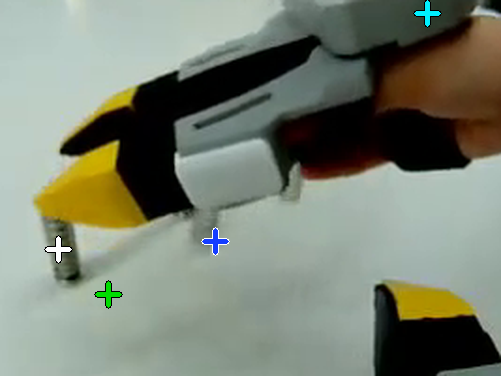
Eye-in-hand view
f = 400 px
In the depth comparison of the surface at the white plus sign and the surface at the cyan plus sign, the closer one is the surface at the cyan plus sign.
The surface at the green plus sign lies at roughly 0.200m from the camera.
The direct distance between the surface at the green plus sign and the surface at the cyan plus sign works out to 0.194m.
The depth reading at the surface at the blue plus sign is 0.242m.
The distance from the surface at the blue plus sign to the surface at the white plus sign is 0.094m.
